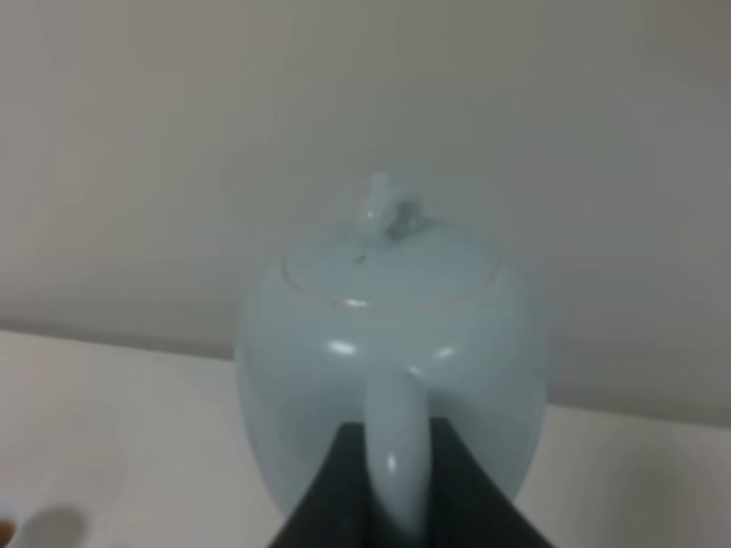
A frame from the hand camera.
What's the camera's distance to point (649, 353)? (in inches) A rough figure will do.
Roughly 18in.
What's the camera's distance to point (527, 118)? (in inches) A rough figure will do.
Roughly 15in.
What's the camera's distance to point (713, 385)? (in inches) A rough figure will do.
Roughly 17in.
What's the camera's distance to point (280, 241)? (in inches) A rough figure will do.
Roughly 20in.
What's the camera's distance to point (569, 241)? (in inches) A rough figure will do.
Roughly 17in.
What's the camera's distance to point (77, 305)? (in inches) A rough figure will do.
Roughly 25in.
